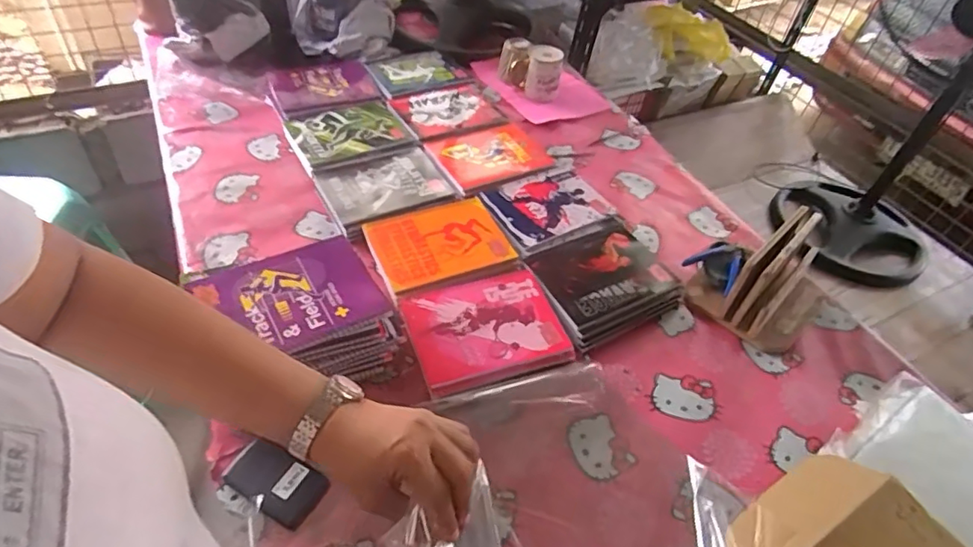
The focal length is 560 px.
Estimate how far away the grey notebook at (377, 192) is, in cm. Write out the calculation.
Edges: (325, 201), (439, 169)
Real size ≈ 20.0 cm
Size in pixels = √((439 − 325)² + (201 − 169)²) = 118 px
Distance = focal length × real size / size in pixels = 560 × 20.0 / 118 = 94.9 cm
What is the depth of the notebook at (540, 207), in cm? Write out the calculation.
Edges: (479, 195), (616, 213)
Real size ≈ 23.6 cm
Size in pixels = √((616 − 479)² + (213 − 195)²) = 138 px
Distance = focal length × real size / size in pixels = 560 × 23.6 / 138 = 95.8 cm
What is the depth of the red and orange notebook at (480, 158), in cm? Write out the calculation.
Edges: (423, 143), (553, 163)
Real size ≈ 24.6 cm
Size in pixels = √((553 − 423)² + (163 − 143)²) = 132 px
Distance = focal length × real size / size in pixels = 560 × 24.6 / 132 = 104.4 cm
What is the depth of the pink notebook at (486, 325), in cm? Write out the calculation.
Edges: (415, 352), (555, 311)
Real size ≈ 20.0 cm
Size in pixels = √((555 − 415)² + (352 − 311)²) = 146 px
Distance = focal length × real size / size in pixels = 560 × 20.0 / 146 = 76.7 cm
